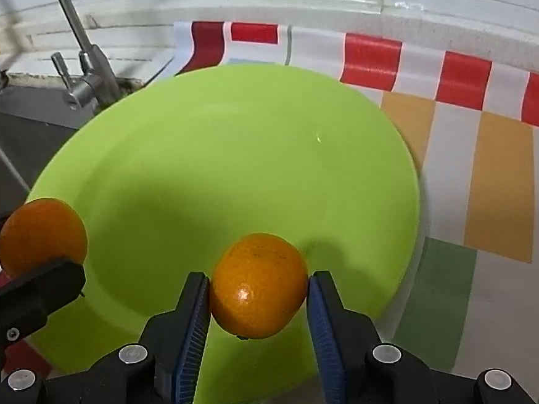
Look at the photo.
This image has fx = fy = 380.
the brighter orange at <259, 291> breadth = 1.1 inches
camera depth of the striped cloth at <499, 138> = 7.9 inches
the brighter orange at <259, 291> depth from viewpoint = 4.3 inches
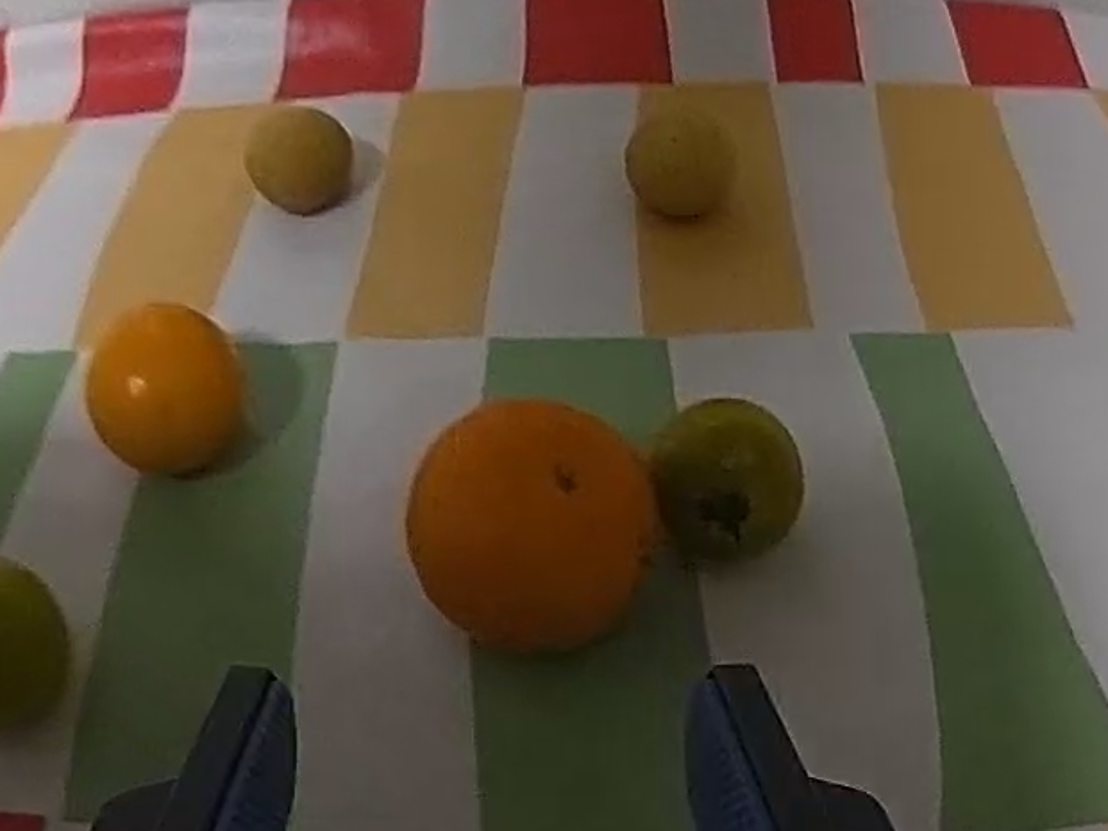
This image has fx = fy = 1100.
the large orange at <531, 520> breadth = 1.5 inches
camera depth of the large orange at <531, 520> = 6.4 inches
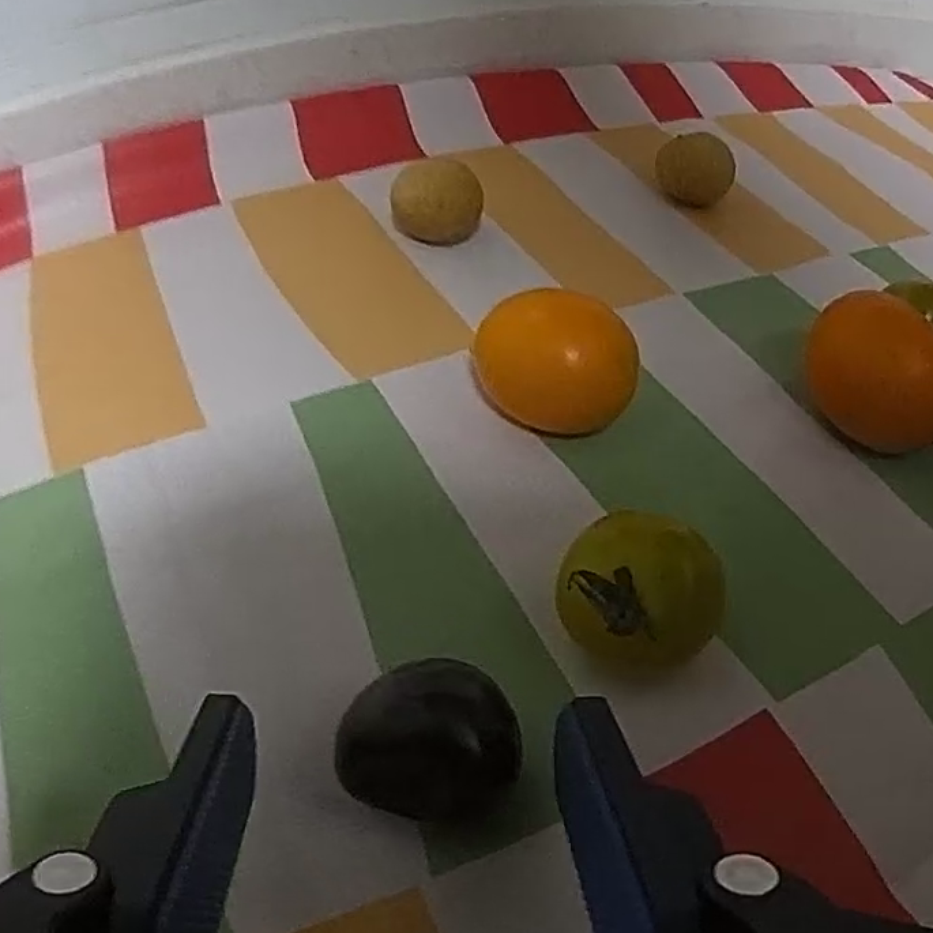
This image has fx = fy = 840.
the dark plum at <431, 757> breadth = 1.1 inches
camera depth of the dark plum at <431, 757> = 4.6 inches
